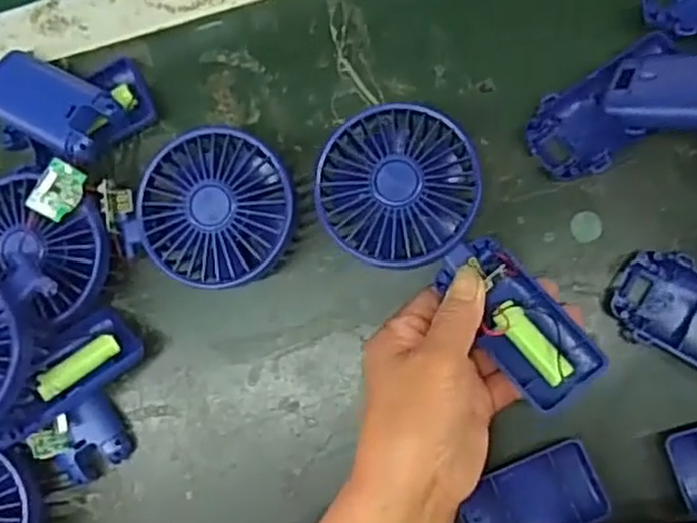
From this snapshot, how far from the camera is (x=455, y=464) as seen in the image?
0.355 metres

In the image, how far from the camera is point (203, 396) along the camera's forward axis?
44.3 centimetres

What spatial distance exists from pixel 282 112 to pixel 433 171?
0.333ft

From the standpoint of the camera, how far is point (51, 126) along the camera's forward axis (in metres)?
0.424

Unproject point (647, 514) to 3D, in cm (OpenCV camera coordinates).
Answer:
(16.0, 13.5, 39.6)

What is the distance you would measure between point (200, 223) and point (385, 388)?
0.134m

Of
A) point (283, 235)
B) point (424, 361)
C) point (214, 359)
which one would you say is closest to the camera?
point (424, 361)

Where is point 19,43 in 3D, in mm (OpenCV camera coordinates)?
(-206, -136, 463)

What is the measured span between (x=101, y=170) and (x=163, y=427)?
160 millimetres

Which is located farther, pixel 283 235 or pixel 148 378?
pixel 148 378

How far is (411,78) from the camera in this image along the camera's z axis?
1.418ft

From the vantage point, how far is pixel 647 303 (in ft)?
1.331

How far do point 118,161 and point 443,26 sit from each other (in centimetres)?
21.2

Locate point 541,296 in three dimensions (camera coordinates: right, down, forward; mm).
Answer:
(101, 18, 388)

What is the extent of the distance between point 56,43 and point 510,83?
278 millimetres

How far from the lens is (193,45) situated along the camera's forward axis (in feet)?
1.479

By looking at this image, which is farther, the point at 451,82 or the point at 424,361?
the point at 451,82

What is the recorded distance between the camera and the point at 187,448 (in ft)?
1.456

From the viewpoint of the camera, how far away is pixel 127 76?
0.444 metres

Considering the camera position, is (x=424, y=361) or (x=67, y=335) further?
(x=67, y=335)

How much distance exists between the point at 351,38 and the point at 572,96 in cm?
13.2

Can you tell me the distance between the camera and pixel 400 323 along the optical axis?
1.282 feet

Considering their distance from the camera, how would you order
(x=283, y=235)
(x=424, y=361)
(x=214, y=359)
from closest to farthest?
1. (x=424, y=361)
2. (x=283, y=235)
3. (x=214, y=359)
